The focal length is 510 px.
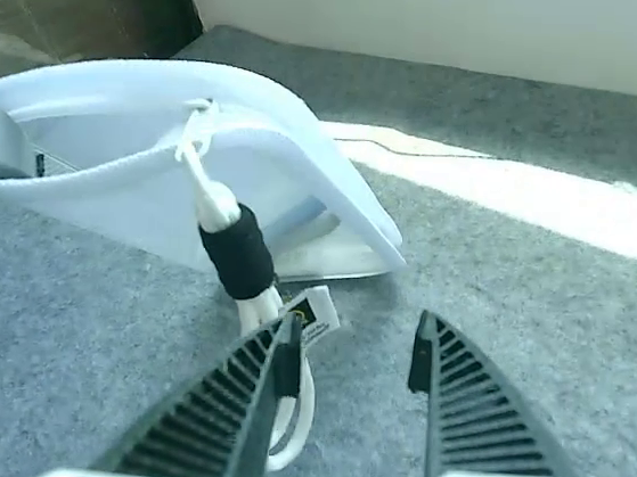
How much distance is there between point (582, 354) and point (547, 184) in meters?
0.133

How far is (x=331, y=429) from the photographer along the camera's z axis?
268mm

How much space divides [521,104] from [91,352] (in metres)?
0.375

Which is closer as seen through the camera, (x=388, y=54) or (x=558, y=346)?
(x=558, y=346)

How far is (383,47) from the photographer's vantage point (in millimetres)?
536

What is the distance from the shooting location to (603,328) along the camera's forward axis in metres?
0.270

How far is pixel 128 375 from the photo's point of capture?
0.323 meters

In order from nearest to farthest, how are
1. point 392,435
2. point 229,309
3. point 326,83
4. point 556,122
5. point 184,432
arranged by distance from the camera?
point 184,432 → point 392,435 → point 229,309 → point 556,122 → point 326,83

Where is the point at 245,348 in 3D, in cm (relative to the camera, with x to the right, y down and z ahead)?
(-1.6, 2.4, 11.2)

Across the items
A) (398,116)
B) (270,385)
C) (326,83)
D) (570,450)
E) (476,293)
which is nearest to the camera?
(270,385)

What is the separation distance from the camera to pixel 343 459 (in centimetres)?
25.6

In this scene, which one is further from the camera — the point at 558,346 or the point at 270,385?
the point at 558,346

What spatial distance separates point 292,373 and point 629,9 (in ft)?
1.271

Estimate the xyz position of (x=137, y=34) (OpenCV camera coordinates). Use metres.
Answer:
(-0.243, -0.274, 0.698)

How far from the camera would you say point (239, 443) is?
8.8 cm

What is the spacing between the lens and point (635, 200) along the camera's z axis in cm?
32.2

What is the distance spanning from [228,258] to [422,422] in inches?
5.62

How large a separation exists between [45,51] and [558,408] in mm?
674

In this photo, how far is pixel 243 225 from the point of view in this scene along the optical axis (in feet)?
0.583

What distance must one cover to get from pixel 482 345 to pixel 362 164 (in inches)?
7.39

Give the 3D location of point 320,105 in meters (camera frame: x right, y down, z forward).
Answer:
(0.002, -0.129, 0.495)

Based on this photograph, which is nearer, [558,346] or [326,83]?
[558,346]

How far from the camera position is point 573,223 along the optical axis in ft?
1.057
